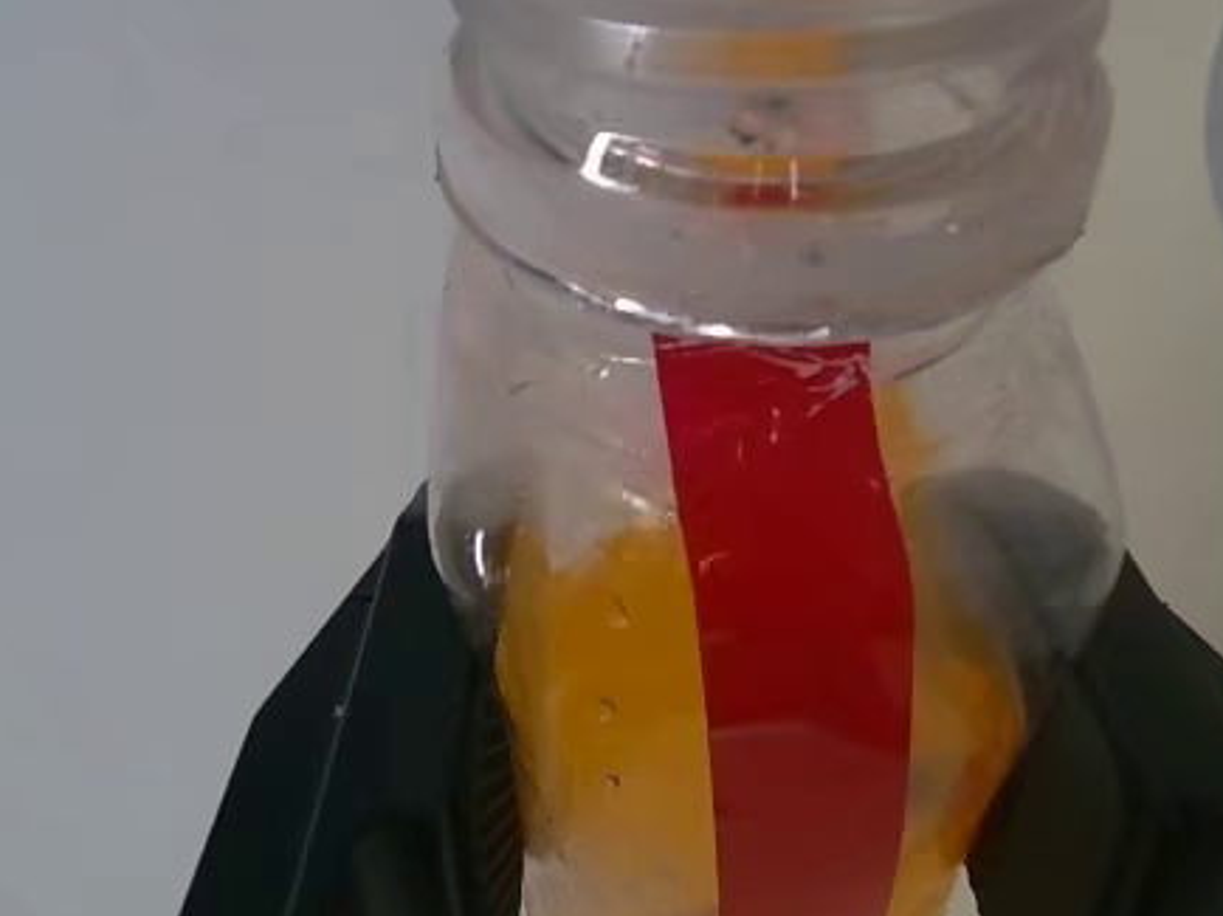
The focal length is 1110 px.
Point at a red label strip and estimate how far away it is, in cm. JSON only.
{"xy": [770, 553], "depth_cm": 6.2}
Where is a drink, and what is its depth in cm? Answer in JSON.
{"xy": [598, 776], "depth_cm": 6.5}
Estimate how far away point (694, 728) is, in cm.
6.1
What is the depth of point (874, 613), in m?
0.061
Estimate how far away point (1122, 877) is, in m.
0.063
